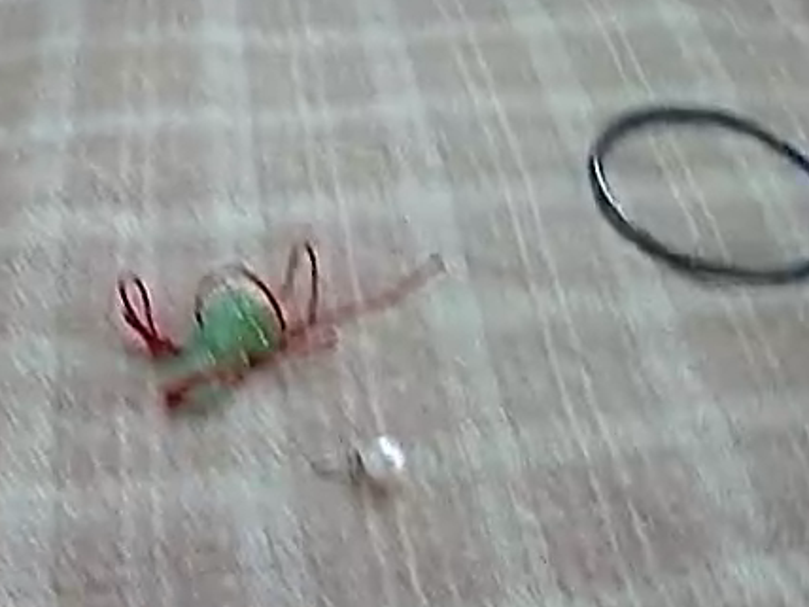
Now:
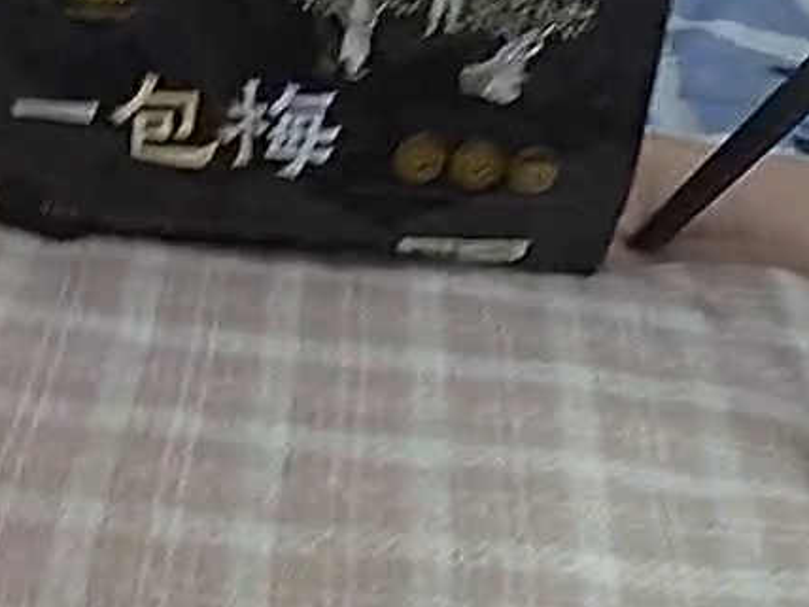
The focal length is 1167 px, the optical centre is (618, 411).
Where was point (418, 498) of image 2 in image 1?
[55, 16]
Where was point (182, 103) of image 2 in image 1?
out of view
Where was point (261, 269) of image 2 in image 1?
out of view
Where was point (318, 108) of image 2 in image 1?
out of view
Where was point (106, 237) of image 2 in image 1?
out of view
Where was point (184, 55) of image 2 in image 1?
out of view
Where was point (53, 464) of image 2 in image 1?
out of view
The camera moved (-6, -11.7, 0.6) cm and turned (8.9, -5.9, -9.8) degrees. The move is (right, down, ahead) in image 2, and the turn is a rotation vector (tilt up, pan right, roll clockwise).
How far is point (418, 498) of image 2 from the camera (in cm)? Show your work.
In image 1: (55, 16)
Lens distortion: too large to triangulate
Depth ≈ 33.0 cm
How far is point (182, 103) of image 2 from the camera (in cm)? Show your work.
In image 1: out of view, so can't triangulate
Depth ≈ 35.1 cm
